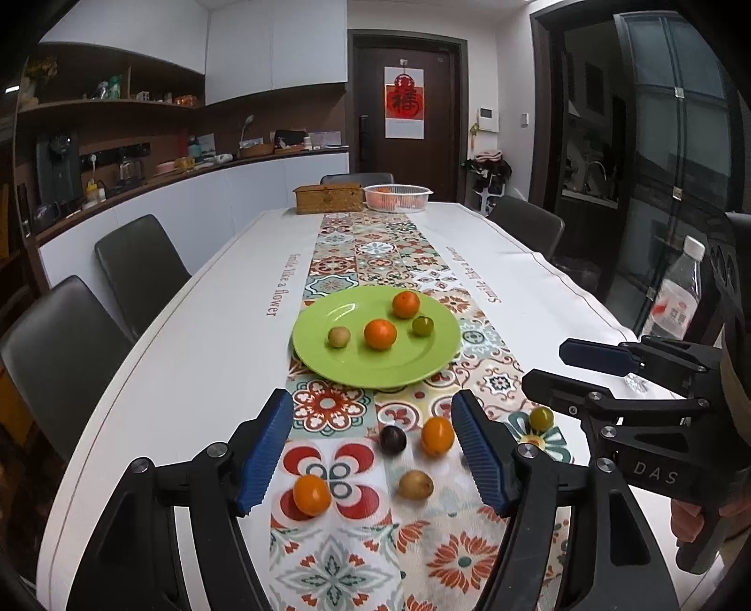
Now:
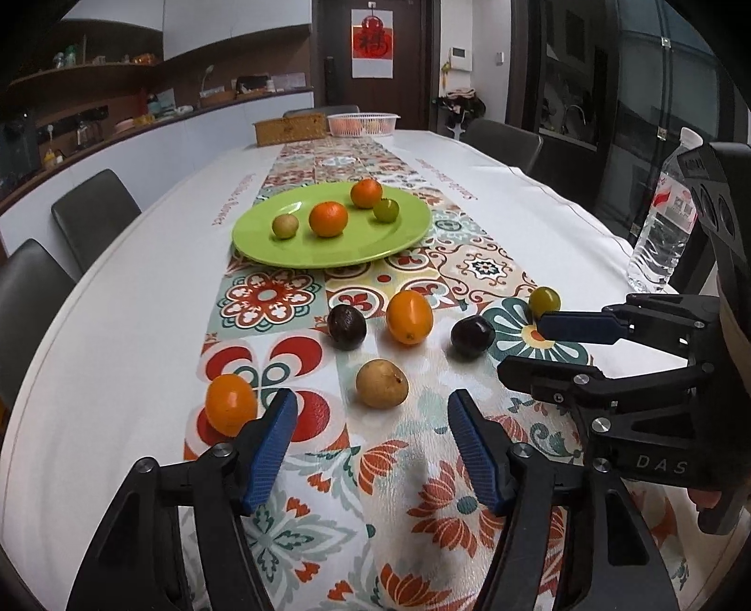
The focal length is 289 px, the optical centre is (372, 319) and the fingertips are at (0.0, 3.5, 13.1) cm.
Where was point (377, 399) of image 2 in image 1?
[413, 495]
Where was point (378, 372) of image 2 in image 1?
[415, 479]
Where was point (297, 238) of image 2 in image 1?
[349, 350]
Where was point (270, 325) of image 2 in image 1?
[332, 431]
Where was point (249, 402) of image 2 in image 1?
[327, 494]
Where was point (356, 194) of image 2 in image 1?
[397, 306]
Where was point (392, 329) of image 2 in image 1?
[424, 444]
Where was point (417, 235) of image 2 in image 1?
[448, 357]
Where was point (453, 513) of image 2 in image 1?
[455, 566]
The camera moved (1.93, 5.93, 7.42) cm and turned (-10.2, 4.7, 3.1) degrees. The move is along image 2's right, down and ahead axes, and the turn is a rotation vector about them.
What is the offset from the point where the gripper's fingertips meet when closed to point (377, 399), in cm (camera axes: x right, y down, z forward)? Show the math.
Match in image 1: (413, 495)
Lens distortion: too large to triangulate
Depth ~ 14.4 cm
Right of the camera = (x - centre x) * depth / focal length = (377 - 372) * 14.4 / 289 = 0.2 cm
Down from the camera = (y - centre y) * depth / focal length = (399 - 319) * 14.4 / 289 = 4.0 cm
Offset = (right, down, depth) - fingertips = (0.2, 4.0, 14.4) - (0.0, 3.5, 13.1) = (0.2, 0.5, 1.3) cm
Would closing now pinch that exact spot? maybe
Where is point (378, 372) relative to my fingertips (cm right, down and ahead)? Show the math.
Match in image 1: (415, 479)
Lens distortion: too large to triangulate
Depth ~ 14.6 cm
Right of the camera = (x - centre x) * depth / focal length = (378 - 372) * 14.6 / 289 = 0.3 cm
Down from the camera = (y - centre y) * depth / focal length = (372 - 319) * 14.6 / 289 = 2.7 cm
Offset = (right, down, depth) - fingertips = (0.3, 2.7, 14.6) - (0.0, 3.5, 13.1) = (0.3, -0.8, 1.5) cm
Would closing now pinch that exact spot? no
